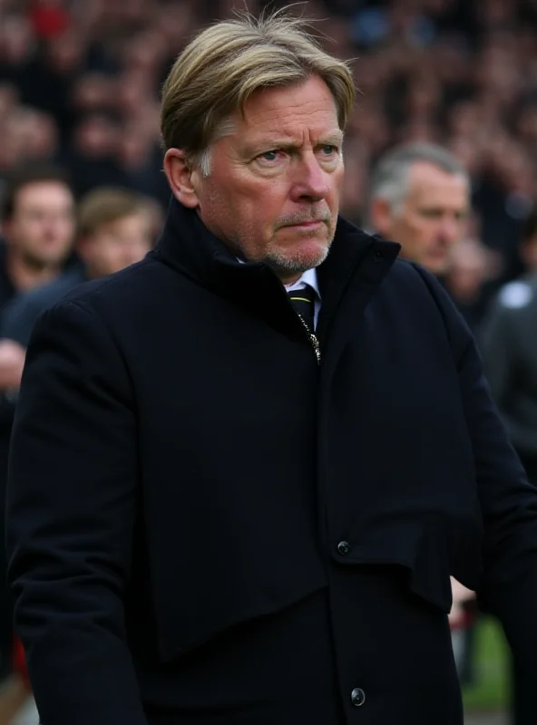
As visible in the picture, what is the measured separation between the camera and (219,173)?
15.9 feet

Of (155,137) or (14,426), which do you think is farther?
(155,137)

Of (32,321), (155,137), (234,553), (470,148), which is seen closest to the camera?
(234,553)

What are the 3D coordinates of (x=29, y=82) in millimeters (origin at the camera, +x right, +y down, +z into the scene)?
(-1638, -1918, 20547)

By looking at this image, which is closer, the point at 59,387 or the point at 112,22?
the point at 59,387

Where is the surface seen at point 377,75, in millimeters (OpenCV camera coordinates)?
(951, -2499, 26094)

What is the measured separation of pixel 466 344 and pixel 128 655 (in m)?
1.08

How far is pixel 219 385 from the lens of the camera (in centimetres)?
467

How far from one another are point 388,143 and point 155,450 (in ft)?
67.7

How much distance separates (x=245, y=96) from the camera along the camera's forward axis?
184 inches

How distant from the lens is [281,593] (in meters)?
4.53

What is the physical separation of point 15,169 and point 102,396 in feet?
27.9

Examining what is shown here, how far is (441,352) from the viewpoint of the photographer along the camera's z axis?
201 inches

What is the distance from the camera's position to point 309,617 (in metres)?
4.61

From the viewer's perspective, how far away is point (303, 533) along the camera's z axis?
4.63m

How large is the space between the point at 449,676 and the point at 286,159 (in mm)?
885

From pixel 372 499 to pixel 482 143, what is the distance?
21214mm

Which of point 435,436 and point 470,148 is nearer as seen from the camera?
point 435,436

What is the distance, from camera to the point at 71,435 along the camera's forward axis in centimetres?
454

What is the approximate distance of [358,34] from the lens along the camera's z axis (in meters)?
28.8

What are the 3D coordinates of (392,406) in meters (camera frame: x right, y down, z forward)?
(0.20, 0.07, 4.87)

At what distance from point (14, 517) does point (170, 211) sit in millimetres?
723

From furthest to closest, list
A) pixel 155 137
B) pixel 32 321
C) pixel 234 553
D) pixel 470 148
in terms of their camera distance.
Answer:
1. pixel 470 148
2. pixel 155 137
3. pixel 32 321
4. pixel 234 553
